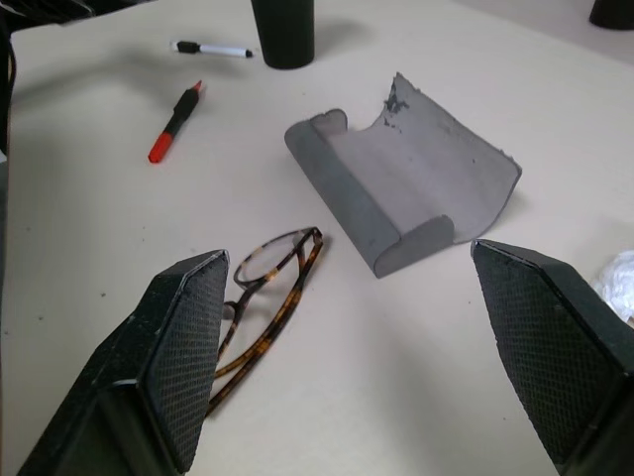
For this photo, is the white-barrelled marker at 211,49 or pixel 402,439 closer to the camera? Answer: Pixel 402,439
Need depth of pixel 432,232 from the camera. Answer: 22.6 centimetres
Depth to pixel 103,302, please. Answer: 24.0 centimetres
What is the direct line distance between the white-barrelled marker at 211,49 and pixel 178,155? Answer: 20.3 centimetres
